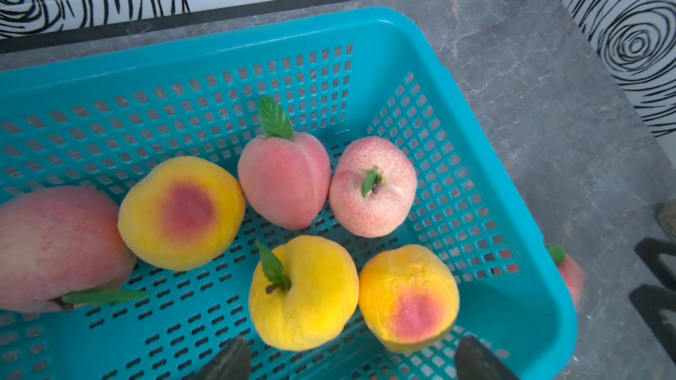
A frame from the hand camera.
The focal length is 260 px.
To push the turquoise basket seen at (x=83, y=121) out of the shot without it ever being centred, should the camera turn left or right?
Answer: right
Should the camera pan left to bring the turquoise basket seen at (x=83, y=121) to the centre of the shot?
Answer: yes
